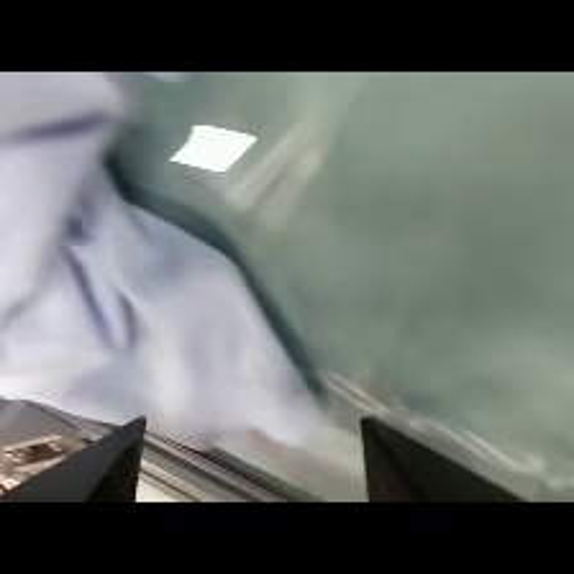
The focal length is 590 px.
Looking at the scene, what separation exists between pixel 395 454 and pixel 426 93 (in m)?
0.10

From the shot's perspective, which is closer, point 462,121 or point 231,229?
point 462,121

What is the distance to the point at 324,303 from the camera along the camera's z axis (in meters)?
0.16

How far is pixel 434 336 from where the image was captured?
14.4 centimetres

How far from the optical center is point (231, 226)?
0.15m

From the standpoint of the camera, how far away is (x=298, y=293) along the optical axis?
159 mm

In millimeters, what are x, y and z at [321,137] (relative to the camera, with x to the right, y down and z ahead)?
(15, -38, 122)

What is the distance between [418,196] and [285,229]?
0.04 metres

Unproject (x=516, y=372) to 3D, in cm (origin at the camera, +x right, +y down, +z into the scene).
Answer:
(6.3, 1.3, 13.8)

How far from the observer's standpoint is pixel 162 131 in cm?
14.4

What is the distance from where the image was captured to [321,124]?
0.12 metres

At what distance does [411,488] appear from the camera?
15.4 cm

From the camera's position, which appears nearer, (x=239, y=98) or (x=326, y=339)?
(x=239, y=98)

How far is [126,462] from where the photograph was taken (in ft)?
0.56

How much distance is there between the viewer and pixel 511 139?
0.335ft

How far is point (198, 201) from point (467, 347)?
0.253ft

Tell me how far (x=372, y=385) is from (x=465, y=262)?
5.6 centimetres

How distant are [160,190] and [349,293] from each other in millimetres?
58

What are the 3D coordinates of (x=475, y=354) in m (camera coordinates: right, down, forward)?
(0.054, 0.009, 0.141)

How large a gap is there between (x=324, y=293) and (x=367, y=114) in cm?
5.3
